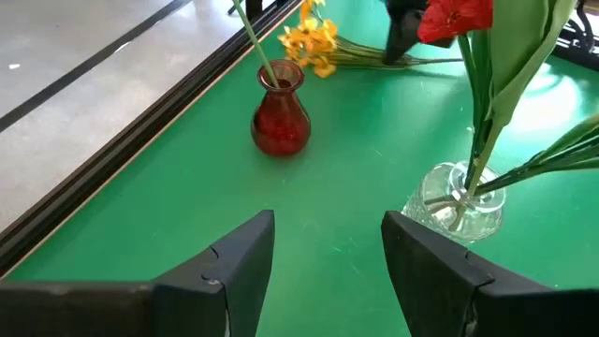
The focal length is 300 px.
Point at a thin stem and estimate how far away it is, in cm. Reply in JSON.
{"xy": [253, 36], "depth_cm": 28.7}
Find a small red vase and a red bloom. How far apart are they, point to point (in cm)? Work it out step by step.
Small red vase: at (282, 120), depth: about 31.7 cm
Red bloom: at (454, 17), depth: about 13.5 cm
Difference across the image: about 9.1 cm
Depth difference = 31.7 - 13.5 = 18.2 cm
Straight-line distance = sqrt(difference across the image^2 + depth difference^2) = sqrt(9.1^2 + 18.2^2) = 20.3 cm
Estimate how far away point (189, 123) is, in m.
0.37
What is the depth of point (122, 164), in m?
0.33
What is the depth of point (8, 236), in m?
0.28
